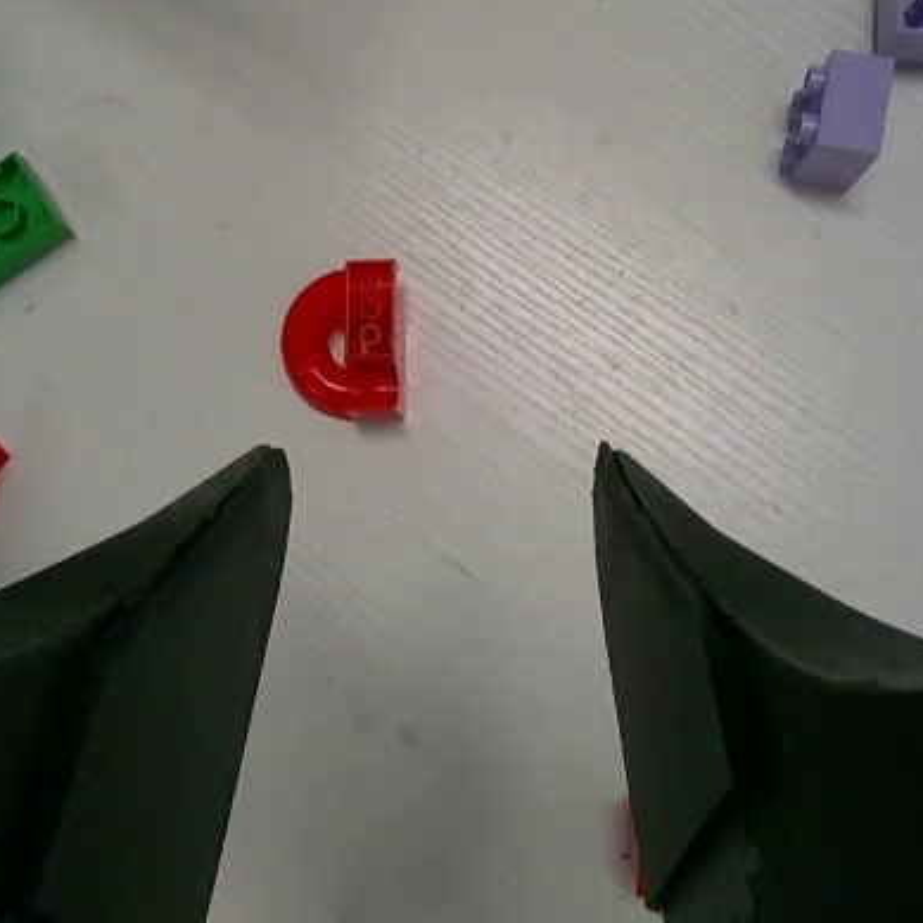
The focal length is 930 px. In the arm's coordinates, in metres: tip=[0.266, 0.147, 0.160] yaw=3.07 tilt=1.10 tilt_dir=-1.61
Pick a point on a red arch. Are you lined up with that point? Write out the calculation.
Red arch: pixel (349, 342)
Going straight down, the gripper lands at: (488, 518)
Gap right in the image ≈ -0.043 m
Gap up in the image ≈ 0.053 m
Image right, in the arm's axes = (cos(yaw), sin(yaw)) = (cos(3.07), sin(3.07)) = (-0.997, 0.072)
Image up, in the arm's axes = (-sin(yaw), cos(yaw)) = (-0.072, -0.997)
Move = gap right × image right + gap up × image up = -0.043 × (-0.997, 0.072) + 0.053 × (-0.072, -0.997) = (0.039, -0.056) m
Target = tip + move = (0.266, 0.147) + (0.039, -0.056) = (0.305, 0.091) m
Distance to move = √(0.039² + (-0.056)²) = 0.068 m
Lined up (within 0.02 m)? 0.068 ≥ 0.02, so no
